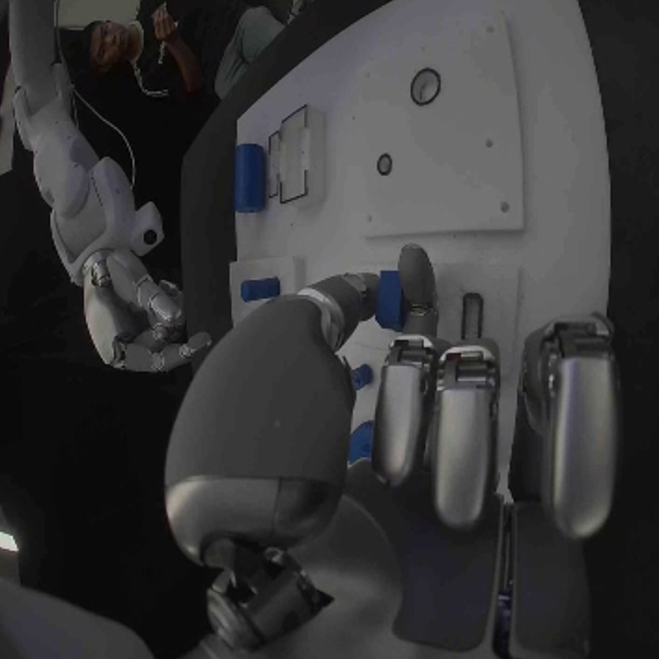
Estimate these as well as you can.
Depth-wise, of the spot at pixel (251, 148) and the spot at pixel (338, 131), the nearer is the spot at pixel (338, 131).
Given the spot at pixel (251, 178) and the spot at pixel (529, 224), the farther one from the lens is the spot at pixel (251, 178).
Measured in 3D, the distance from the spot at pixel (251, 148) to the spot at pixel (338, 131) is eleven centimetres.
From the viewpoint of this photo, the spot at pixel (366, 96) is sixteen centimetres away.
